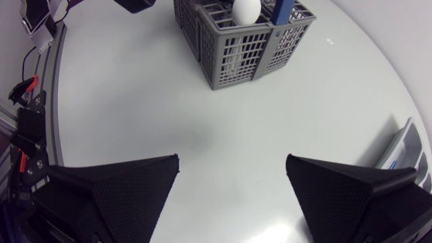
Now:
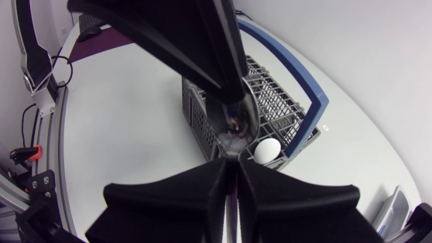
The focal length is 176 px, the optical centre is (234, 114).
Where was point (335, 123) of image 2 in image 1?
[341, 41]
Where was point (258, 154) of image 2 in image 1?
[236, 11]
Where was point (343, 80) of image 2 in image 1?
[350, 7]
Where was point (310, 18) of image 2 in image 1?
out of view
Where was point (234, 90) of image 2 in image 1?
moved
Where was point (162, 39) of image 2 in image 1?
moved
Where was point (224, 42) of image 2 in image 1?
moved
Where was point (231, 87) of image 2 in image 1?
moved
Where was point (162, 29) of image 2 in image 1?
moved
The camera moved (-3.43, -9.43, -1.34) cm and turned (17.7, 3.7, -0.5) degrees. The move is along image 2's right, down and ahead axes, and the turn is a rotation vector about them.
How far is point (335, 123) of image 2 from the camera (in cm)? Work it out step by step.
Match in image 1: (341, 41)
Lens distortion: too large to triangulate
Depth ≈ 45.7 cm
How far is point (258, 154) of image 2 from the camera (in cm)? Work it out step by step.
Match in image 1: (236, 11)
Lens distortion: too large to triangulate
Depth ≈ 18.7 cm
